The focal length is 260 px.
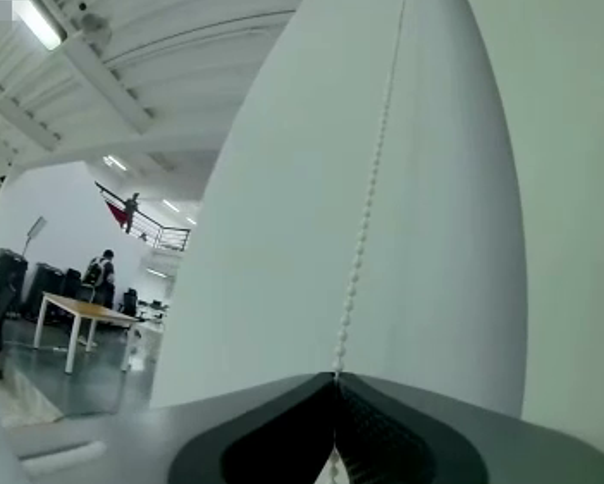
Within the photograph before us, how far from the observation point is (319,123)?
183mm

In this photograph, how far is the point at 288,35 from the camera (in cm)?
24.4

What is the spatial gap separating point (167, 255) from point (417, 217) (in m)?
5.16

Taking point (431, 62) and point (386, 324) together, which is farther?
point (431, 62)

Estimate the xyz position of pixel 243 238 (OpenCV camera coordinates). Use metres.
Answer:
(-0.037, -0.002, 0.165)

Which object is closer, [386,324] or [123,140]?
[386,324]

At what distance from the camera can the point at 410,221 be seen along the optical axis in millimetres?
139

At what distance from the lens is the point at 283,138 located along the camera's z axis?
0.611 feet

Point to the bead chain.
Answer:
(369, 202)

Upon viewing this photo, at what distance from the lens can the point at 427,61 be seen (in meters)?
0.18

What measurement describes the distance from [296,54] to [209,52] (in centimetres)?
159.9

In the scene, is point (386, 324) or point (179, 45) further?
point (179, 45)

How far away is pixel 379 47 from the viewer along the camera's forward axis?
0.663 feet

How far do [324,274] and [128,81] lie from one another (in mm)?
2367

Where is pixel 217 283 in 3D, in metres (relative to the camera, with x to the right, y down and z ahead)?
(-0.052, 0.025, 0.159)

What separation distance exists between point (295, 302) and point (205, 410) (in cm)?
7.8

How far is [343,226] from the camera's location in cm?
14.9

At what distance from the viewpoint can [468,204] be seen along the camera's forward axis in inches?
5.20
